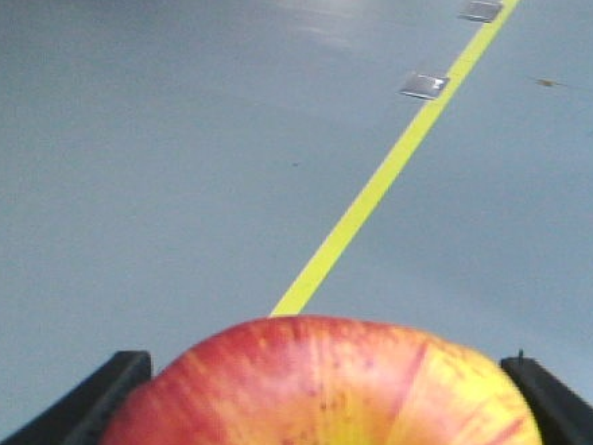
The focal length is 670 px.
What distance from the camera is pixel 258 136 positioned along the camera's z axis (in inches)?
75.87

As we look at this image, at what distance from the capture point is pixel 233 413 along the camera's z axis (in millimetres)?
91

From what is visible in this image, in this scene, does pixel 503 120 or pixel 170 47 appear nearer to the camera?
pixel 503 120

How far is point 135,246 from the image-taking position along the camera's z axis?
168.6 centimetres

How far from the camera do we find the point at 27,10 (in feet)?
8.947

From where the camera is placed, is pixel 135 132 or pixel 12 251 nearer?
pixel 12 251

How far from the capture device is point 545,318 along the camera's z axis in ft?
4.404

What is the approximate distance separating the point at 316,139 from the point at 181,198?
409 millimetres

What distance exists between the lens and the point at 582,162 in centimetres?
165.0

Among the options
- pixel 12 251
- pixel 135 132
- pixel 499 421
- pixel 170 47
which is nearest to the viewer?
pixel 499 421

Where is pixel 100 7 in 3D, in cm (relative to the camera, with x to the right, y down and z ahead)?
(-75.6, -83.4, 265.7)

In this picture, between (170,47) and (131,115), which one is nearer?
(131,115)

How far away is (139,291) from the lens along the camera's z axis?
1.574m

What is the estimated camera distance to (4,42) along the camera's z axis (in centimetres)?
256.2

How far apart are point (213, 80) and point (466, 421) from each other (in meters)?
2.158

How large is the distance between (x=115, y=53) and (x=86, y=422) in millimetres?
2452

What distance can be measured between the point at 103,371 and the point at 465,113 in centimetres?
184.9

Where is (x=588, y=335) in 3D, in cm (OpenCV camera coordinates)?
(57.9, 22.4, 129.8)

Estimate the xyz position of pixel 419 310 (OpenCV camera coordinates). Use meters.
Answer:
(0.263, 0.189, 1.407)

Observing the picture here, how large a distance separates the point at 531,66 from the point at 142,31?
53.98 inches

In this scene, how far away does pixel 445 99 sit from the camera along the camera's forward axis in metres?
1.923

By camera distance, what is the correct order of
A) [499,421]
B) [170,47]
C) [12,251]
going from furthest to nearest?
[170,47], [12,251], [499,421]

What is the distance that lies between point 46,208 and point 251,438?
187.9cm
